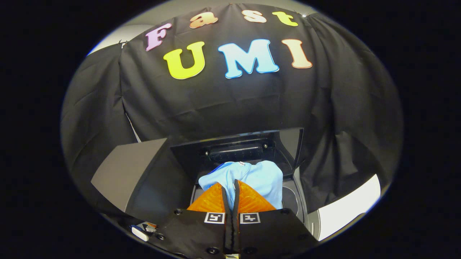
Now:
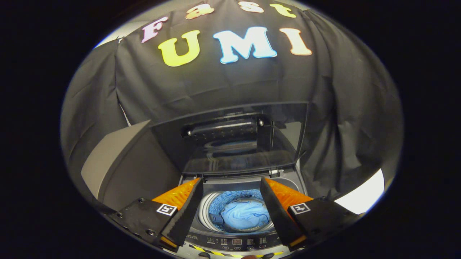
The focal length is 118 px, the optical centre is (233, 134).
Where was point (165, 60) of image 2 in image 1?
[171, 72]
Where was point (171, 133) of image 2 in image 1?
[190, 152]
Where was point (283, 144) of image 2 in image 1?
[284, 157]
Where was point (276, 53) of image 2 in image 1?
[278, 68]
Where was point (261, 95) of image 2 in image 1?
[263, 109]
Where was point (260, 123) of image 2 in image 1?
[265, 146]
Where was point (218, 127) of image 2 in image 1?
[232, 150]
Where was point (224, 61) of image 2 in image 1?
[229, 76]
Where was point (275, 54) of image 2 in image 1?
[277, 68]
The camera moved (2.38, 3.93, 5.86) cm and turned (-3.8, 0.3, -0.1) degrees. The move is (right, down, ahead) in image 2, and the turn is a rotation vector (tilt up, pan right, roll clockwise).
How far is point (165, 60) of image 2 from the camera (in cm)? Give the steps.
In image 1: (171, 72)
Lens distortion: too large to triangulate
Depth by eye ≈ 56.2 cm
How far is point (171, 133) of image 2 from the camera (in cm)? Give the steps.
In image 1: (190, 152)
Lens distortion: too large to triangulate
Depth by eye ≈ 24.3 cm
